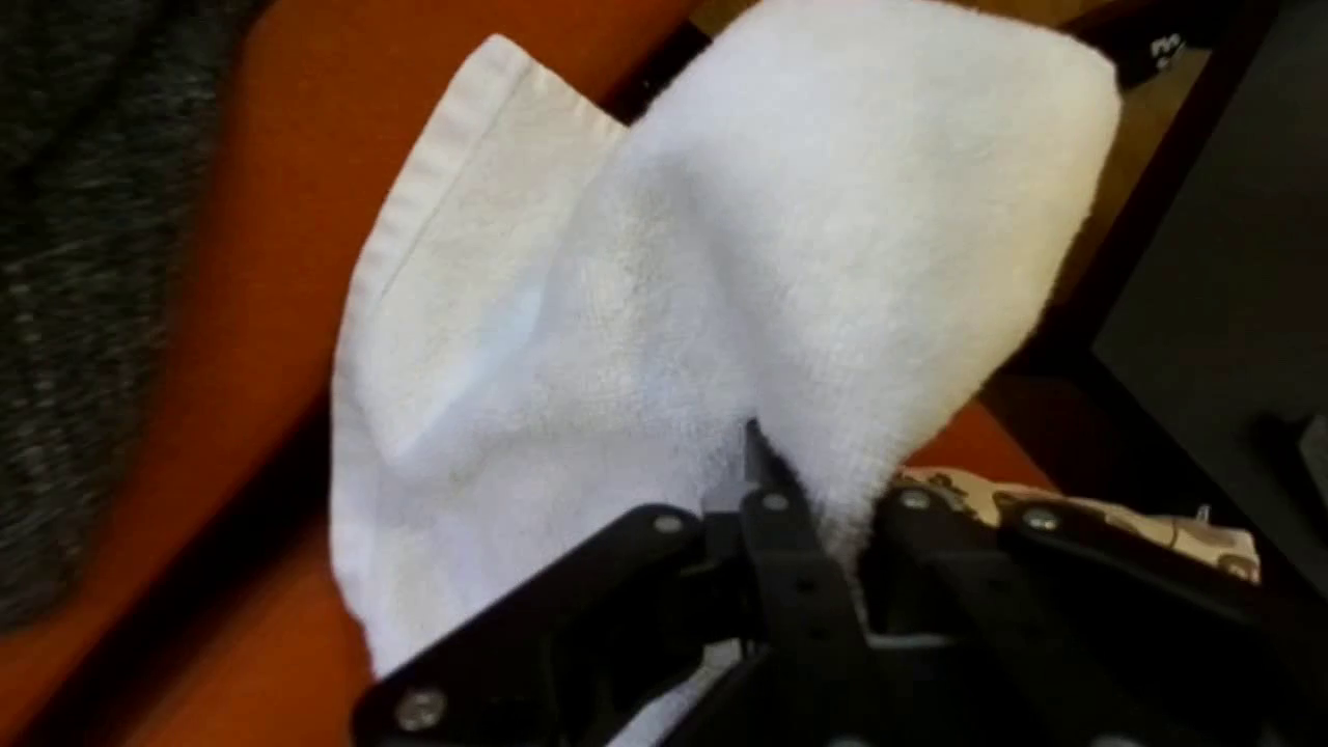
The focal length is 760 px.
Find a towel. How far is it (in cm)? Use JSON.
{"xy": [768, 257], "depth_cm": 14.2}
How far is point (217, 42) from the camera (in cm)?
19.6
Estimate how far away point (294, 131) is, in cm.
20.5
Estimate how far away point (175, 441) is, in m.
0.21
